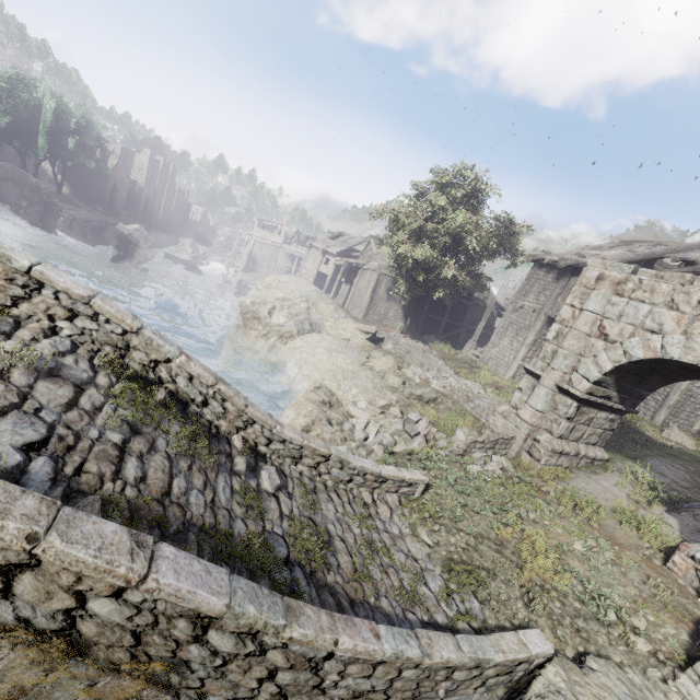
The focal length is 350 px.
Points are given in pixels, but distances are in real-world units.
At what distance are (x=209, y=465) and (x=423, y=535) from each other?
16.3ft

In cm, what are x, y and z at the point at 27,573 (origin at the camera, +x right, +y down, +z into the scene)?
(-207, 144, 225)

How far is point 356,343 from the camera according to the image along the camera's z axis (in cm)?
1948

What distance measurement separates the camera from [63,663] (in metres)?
2.56

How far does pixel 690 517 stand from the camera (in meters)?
9.38

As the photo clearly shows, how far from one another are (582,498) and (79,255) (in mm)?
35835

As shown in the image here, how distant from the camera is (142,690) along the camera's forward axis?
2.89 metres

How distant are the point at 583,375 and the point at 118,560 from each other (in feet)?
36.9

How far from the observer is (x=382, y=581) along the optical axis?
590cm

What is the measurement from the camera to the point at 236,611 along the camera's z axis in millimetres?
2928

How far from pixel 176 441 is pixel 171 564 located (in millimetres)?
2577

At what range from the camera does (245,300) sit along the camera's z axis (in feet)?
61.8

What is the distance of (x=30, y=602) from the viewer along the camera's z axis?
233 cm

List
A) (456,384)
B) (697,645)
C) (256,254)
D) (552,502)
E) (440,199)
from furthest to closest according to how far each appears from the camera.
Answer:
(256,254), (440,199), (456,384), (552,502), (697,645)

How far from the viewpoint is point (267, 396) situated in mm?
16094

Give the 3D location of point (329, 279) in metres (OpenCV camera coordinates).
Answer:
(-2.43, -8.46, 41.97)

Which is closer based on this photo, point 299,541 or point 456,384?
point 299,541

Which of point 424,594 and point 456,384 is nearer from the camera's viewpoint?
point 424,594

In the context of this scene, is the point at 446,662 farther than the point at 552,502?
No

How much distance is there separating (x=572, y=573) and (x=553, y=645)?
1.64 m

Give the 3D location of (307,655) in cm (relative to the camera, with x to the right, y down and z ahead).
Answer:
(-42, 307, 351)

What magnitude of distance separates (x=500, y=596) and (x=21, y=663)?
7.02 metres

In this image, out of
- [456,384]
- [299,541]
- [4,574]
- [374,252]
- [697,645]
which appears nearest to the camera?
[4,574]
